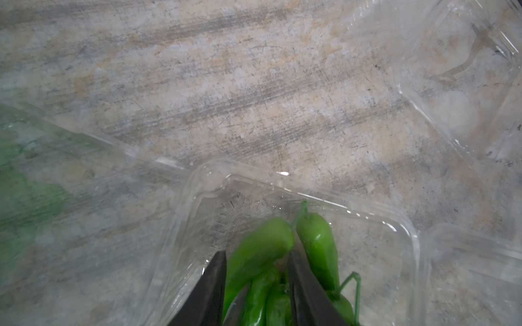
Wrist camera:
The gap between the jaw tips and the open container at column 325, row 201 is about 8.1 cm.
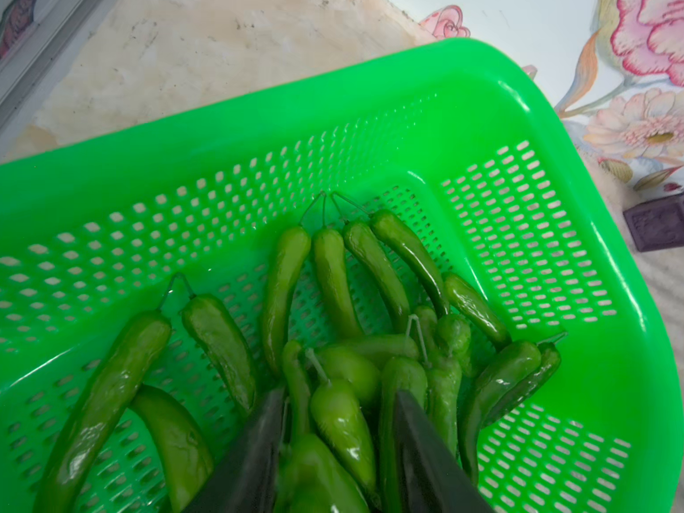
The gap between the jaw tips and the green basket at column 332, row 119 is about 10.9 cm.
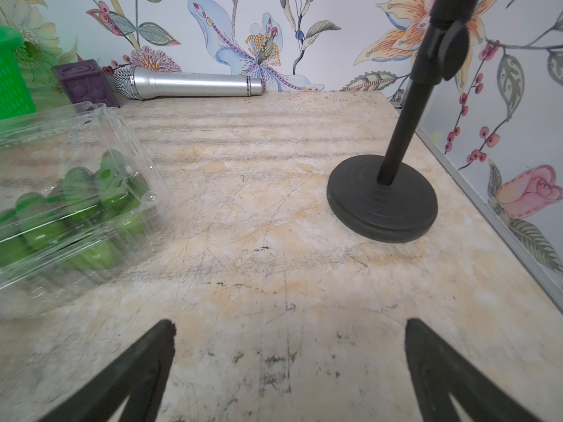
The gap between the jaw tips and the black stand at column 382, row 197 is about 18.7 cm.
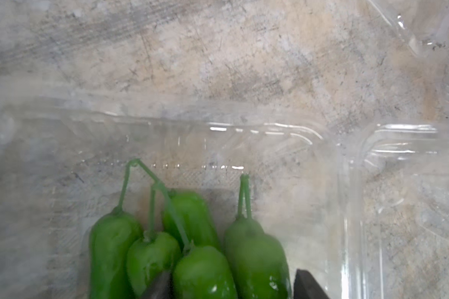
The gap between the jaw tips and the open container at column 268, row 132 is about 8.1 cm.
